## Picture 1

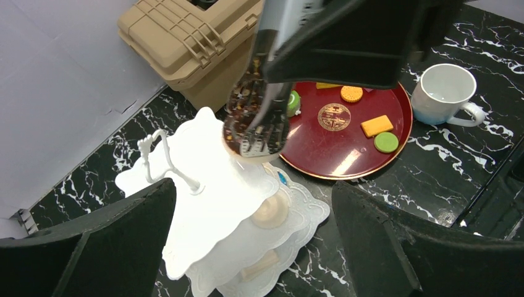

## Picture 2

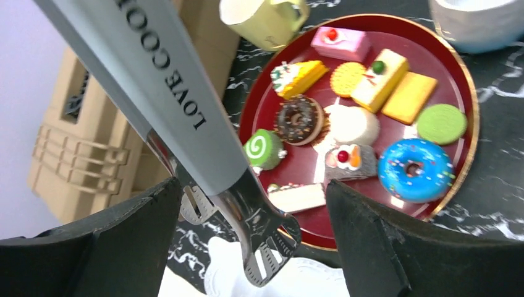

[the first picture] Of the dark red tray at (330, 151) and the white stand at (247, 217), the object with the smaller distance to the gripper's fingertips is the white stand.
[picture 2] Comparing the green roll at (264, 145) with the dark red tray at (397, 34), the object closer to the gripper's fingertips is the green roll.
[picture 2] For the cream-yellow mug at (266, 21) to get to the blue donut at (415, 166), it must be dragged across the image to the right.
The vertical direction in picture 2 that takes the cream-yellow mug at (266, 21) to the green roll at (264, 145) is down.
